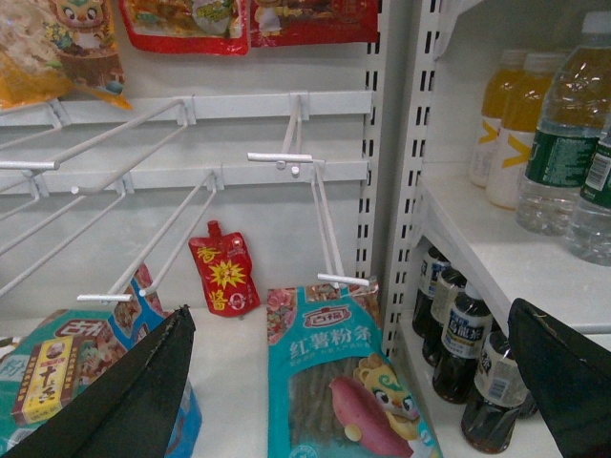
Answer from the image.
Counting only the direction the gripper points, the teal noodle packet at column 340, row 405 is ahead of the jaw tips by 22.3 centimeters.
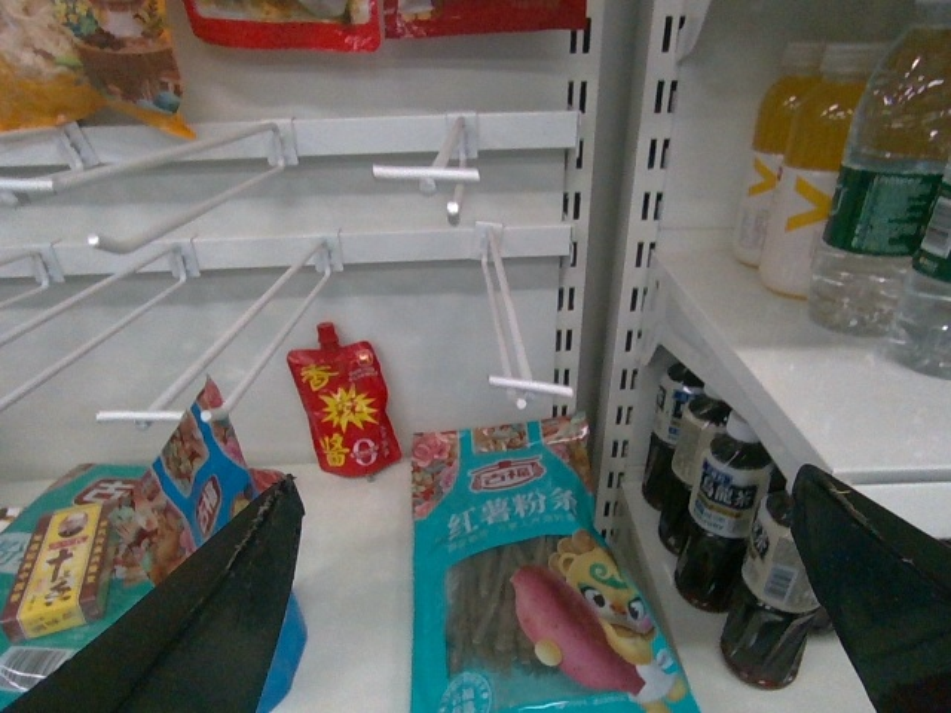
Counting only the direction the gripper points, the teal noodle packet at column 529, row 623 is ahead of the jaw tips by 21.3 centimeters.
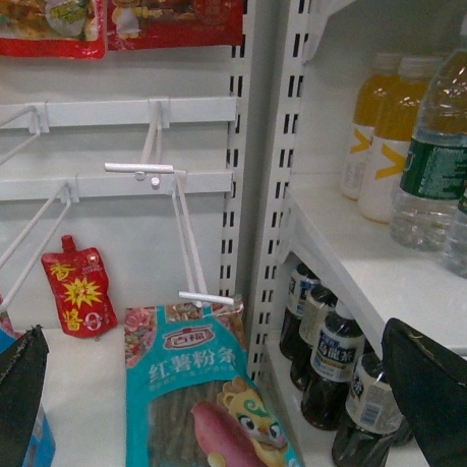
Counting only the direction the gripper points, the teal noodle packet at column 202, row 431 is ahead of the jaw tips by 22.3 centimeters.
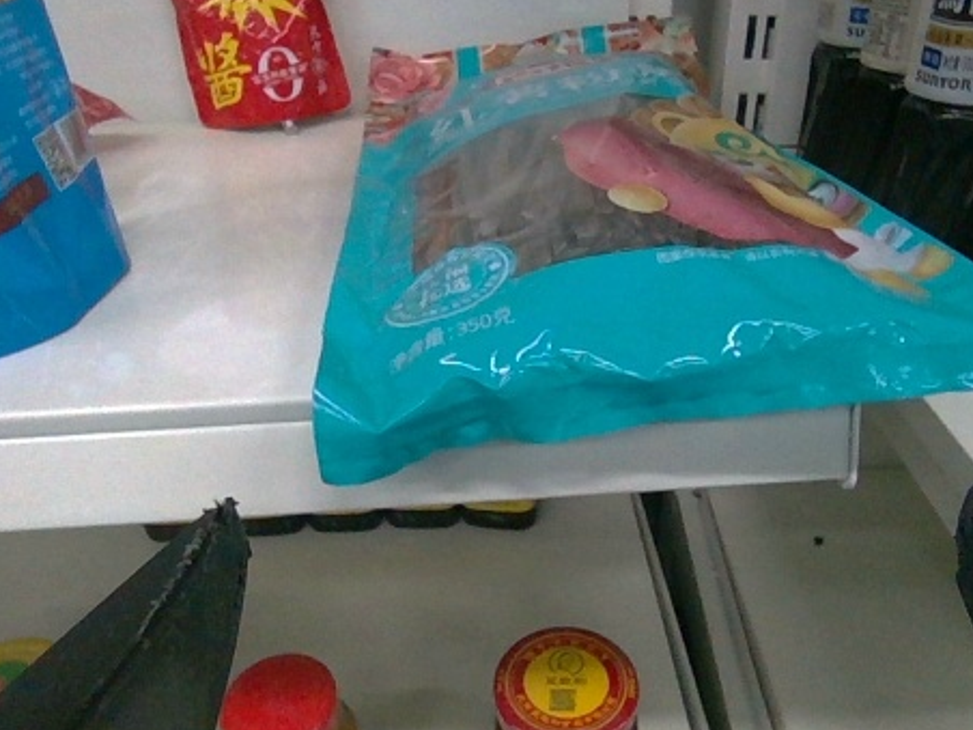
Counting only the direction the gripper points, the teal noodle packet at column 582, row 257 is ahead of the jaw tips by 16.1 centimeters.
